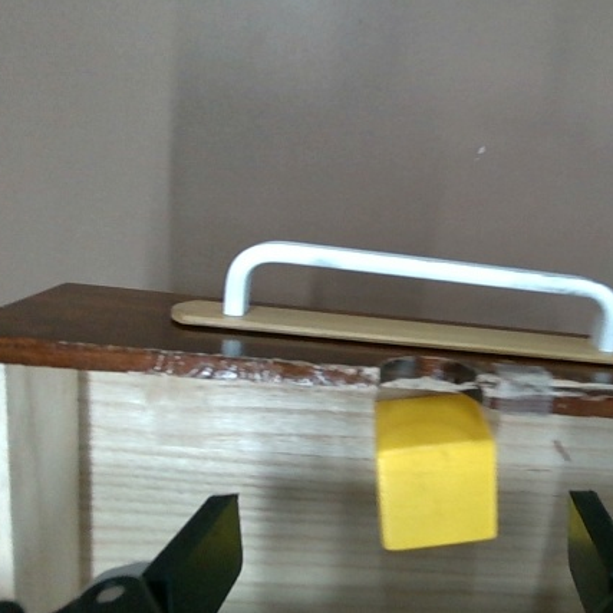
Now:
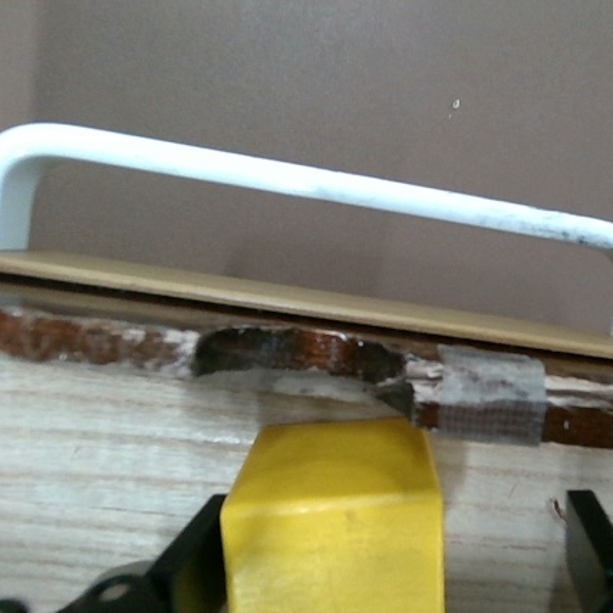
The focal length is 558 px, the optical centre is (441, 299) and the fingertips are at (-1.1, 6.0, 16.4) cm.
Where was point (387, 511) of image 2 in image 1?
[464, 451]
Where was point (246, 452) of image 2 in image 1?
[367, 417]
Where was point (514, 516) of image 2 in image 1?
[531, 450]
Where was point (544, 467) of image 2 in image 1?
[549, 420]
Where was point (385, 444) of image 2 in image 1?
[455, 411]
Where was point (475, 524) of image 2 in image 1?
[506, 456]
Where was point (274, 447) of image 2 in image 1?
[390, 414]
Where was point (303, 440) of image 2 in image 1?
[407, 410]
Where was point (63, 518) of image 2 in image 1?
[255, 459]
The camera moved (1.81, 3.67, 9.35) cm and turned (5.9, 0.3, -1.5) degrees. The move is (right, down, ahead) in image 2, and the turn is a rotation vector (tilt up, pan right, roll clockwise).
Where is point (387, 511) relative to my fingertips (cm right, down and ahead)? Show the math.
In image 1: (464, 451)
Lens distortion: small
With the camera's turn undone = (464, 451) rotated by (-5.9, -0.3, 1.5) degrees = (457, 515)
Parallax in x = 457 − 387 = 70 px
Pixels from centre = 457 − 441 = 16 px
Depth = (focal length × move right − pixels from centre × move ahead) / parallax = (558 × 1.81 − 16 × 9.35) / 70 = (1009.98 − 149.6) / 70 = 860.38 / 70 = 12.3 cm
Right of the camera = (x − centre x) × depth / focal length = (387 − 441) × 12.3 / 558 = -1.2 cm
Down from the camera = (y − centre y) × depth / focal length = (511 − 299) × 12.3 / 558 = 4.7 cm
Offset = (right, down, depth) − fingertips = (-1.2, 4.7, 12.3) − (-1.1, 6.0, 16.4) = (-0.1, -1.3, -4.1) cm
Would the fingertips close on that exact spot? maybe
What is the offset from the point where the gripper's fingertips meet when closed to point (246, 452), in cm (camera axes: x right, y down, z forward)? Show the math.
In image 1: (367, 417)
Lens distortion: small
With the camera's turn undone = (367, 417) rotated by (-5.9, -0.3, 1.5) degrees = (358, 477)
Parallax in x = 358 − 246 = 112 px
Pixels from centre = 358 − 441 = -83 px
Depth = (focal length × move right − pixels from centre × move ahead) / parallax = (558 × 1.81 − (-83) × 9.35) / 112 = (1009.98 − (-776.05)) / 112 = 1786.03 / 112 = 15.9 cm
Right of the camera = (x − centre x) × depth / focal length = (246 − 441) × 15.9 / 558 = -5.6 cm
Down from the camera = (y − centre y) × depth / focal length = (452 − 299) × 15.9 / 558 = 4.4 cm
Offset = (right, down, depth) − fingertips = (-5.6, 4.4, 15.9) − (-1.1, 6.0, 16.4) = (-4.5, -1.6, -0.5) cm
Would the fingertips close on that exact spot? maybe
